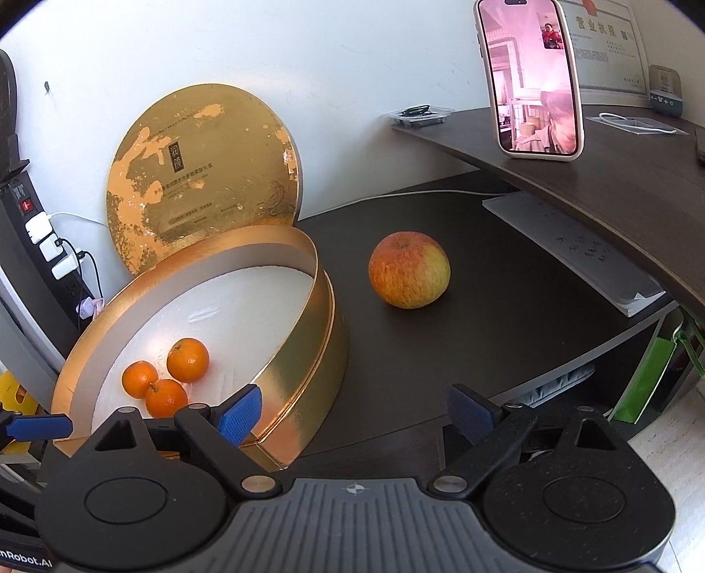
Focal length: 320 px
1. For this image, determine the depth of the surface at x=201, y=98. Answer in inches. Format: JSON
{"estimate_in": 15.4}
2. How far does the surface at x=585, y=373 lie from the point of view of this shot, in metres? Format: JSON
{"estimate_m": 0.434}
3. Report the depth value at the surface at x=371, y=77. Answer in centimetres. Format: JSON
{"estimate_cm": 47.4}
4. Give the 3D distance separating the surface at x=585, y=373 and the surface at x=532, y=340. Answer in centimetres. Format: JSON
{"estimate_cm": 28.2}
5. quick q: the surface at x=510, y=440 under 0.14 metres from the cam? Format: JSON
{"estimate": true}
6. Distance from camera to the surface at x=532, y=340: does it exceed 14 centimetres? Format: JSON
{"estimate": true}
